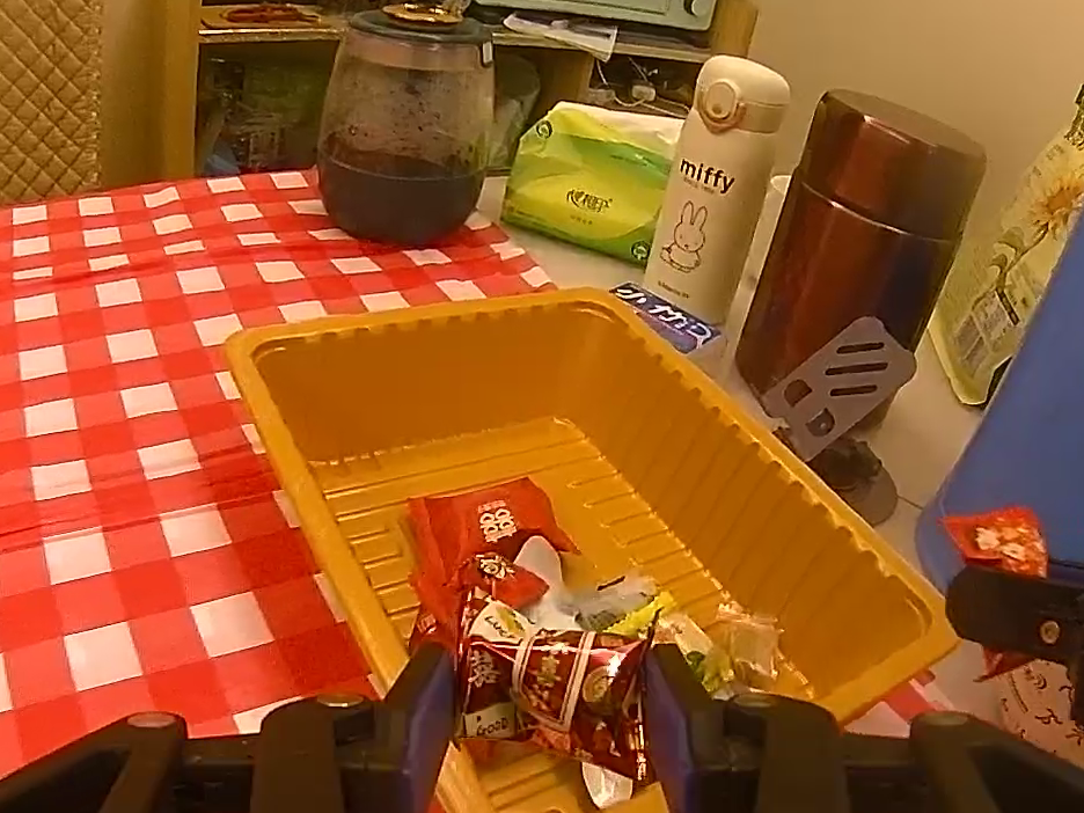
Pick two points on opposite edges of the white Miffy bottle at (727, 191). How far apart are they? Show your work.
Physical span ~ 6.5 cm
Edges: (669, 175), (763, 201)
Span in the image = sqrt((763 - 669)**2 + (201 - 175)**2) = 98 px
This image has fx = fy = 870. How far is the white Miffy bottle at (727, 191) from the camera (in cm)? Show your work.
Depth = focal length * physical span / span in the image = 870 * 6.5 / 98 = 57.7 cm
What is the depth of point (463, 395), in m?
0.44
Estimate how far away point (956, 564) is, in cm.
41.5
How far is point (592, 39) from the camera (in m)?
1.19
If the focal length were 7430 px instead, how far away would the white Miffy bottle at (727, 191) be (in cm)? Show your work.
Depth = focal length * physical span / span in the image = 7430 * 6.5 / 98 = 492.8 cm
